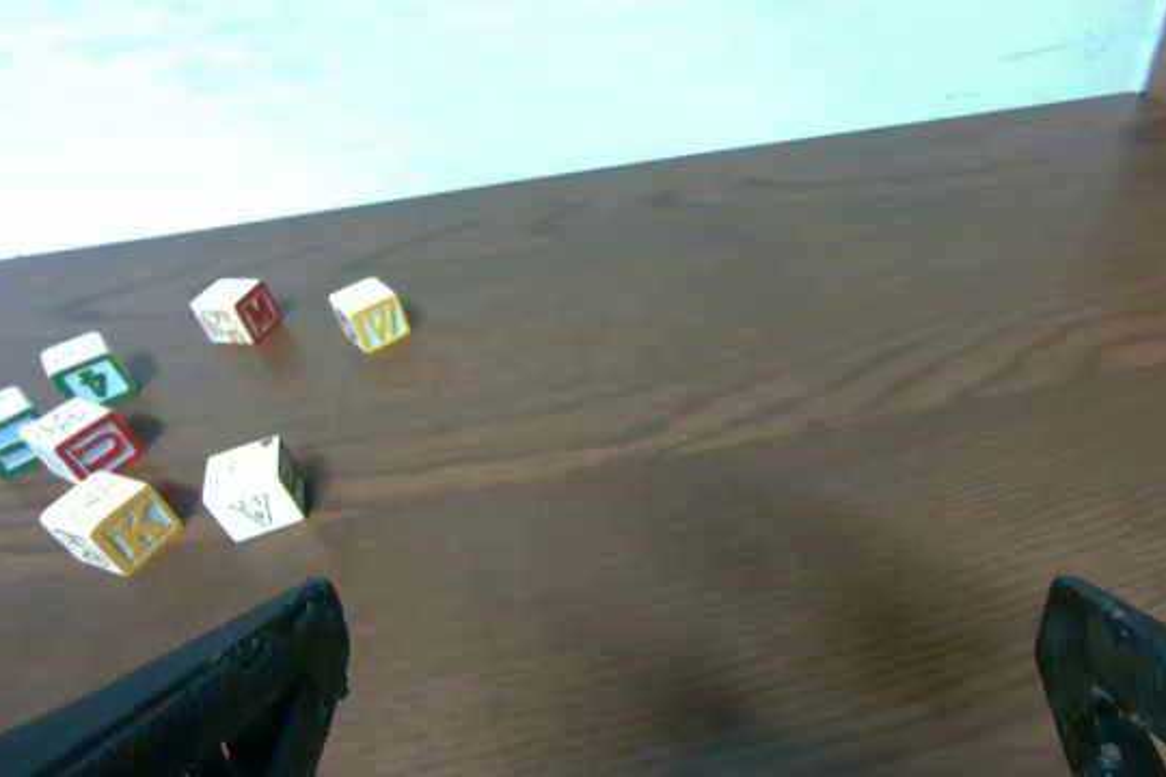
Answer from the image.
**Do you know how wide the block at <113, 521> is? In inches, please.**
1.6 inches.

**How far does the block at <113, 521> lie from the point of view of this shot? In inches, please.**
11.4 inches.

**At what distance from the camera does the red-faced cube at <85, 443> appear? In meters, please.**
0.337 meters.

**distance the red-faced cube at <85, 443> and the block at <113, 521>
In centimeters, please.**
7.6 centimeters.

